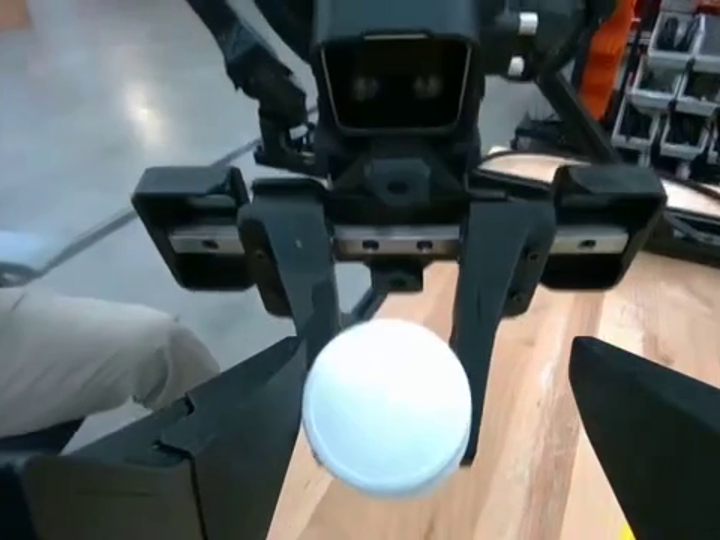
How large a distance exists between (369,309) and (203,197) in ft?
0.92

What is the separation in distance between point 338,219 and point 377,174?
24 millimetres

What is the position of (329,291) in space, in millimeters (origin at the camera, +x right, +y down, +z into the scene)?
(-9, 7, 154)

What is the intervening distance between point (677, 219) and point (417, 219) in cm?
42.5

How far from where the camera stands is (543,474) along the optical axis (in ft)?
1.01

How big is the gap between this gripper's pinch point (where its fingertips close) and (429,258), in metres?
0.09

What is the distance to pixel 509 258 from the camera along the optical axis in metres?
0.15

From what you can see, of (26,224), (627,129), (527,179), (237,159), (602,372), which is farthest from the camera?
(237,159)

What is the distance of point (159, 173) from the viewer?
0.17 meters

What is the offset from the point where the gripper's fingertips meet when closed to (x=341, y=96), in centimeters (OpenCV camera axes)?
(-2.3, -7.5, 5.0)

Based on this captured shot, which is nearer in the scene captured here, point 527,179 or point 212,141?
point 527,179

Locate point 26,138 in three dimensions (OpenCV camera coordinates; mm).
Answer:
(-1923, -758, 2903)

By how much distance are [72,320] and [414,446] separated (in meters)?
0.76

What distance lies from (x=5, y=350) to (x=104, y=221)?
5.372ft

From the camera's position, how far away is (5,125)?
10.105 feet

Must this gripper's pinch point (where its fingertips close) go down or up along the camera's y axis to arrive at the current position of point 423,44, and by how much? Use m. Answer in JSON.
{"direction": "up", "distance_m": 0.083}

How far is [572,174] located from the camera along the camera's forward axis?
158 millimetres

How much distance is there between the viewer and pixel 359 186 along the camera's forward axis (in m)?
0.18

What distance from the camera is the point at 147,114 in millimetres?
3148

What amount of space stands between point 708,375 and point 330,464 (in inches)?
15.05

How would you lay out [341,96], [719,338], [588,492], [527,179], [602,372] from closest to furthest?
[602,372]
[341,96]
[588,492]
[719,338]
[527,179]

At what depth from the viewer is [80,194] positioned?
7.786ft

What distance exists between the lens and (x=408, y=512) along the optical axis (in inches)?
11.58

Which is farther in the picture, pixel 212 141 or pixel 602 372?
pixel 212 141

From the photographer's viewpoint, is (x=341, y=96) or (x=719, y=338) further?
(x=719, y=338)

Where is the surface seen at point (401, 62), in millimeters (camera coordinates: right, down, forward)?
(12, -62, 144)

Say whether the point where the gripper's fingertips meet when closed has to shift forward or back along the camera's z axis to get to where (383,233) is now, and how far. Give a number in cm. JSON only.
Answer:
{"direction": "forward", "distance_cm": 7.3}
